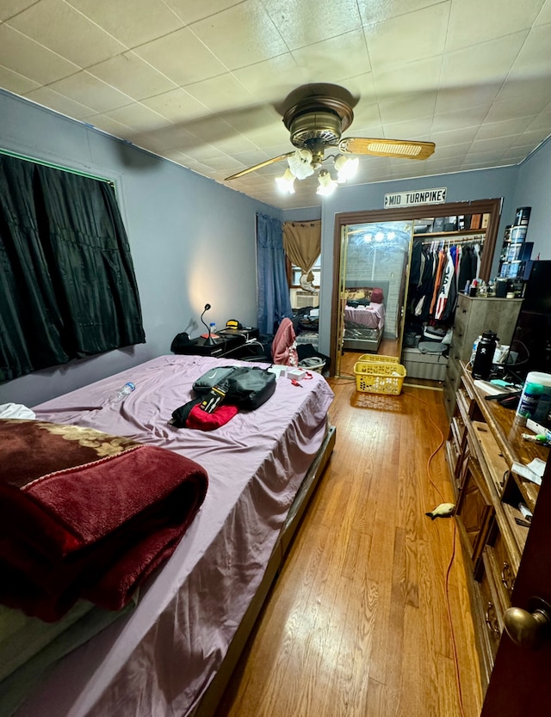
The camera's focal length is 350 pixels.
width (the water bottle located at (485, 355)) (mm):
86
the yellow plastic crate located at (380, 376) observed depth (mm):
3272
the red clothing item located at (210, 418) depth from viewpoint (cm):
156.9
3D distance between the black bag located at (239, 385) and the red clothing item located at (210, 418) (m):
0.261
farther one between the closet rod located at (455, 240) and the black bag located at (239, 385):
closet rod
